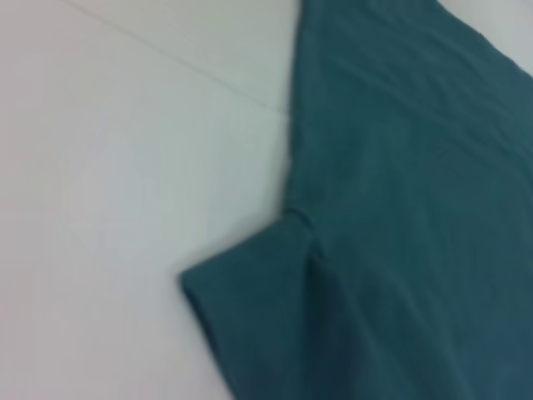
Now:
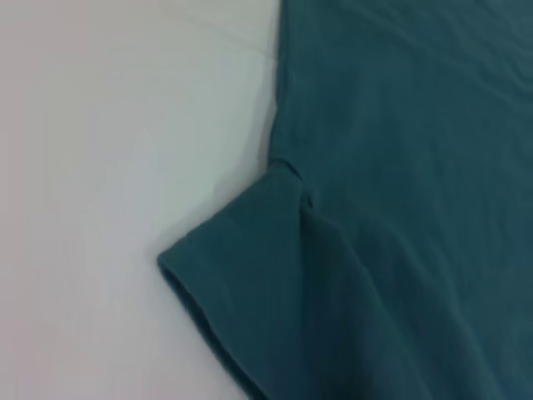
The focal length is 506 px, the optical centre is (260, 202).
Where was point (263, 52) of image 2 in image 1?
[278, 109]
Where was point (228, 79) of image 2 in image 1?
[248, 133]
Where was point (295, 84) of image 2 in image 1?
[306, 140]
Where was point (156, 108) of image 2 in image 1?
[186, 158]
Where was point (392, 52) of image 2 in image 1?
[391, 112]
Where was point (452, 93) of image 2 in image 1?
[444, 153]
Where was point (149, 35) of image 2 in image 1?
[180, 91]
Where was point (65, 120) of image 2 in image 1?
[108, 166]
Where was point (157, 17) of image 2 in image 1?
[188, 75]
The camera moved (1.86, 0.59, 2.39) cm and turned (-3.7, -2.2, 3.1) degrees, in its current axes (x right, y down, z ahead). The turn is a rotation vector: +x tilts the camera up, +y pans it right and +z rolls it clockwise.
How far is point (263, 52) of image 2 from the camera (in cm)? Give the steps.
Same point in image 1: (278, 109)
Lens distortion: small
With the camera's turn undone = (278, 109) rotated by (3.7, 2.2, -3.1) degrees = (292, 73)
Shift in x = 292 - 263 = 29 px
Pixels from centre = 292 - 260 = 32 px
Depth = (focal length * move right - pixels from centre * move ahead) / shift = (506 * 1.86 - 32 * 2.39) / 29 = (941.16 - 76.48) / 29 = 864.68 / 29 = 29.8 cm
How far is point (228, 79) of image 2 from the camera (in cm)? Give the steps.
Same point in image 1: (248, 133)
Lens distortion: small
With the camera's turn undone = (248, 133) rotated by (3.7, 2.2, -3.1) degrees = (263, 100)
Shift in x = 263 - 228 = 35 px
Pixels from centre = 263 - 260 = 3 px
Depth = (focal length * move right - pixels from centre * move ahead) / shift = (506 * 1.86 - 3 * 2.39) / 35 = (941.16 - 7.17) / 35 = 933.99 / 35 = 26.7 cm
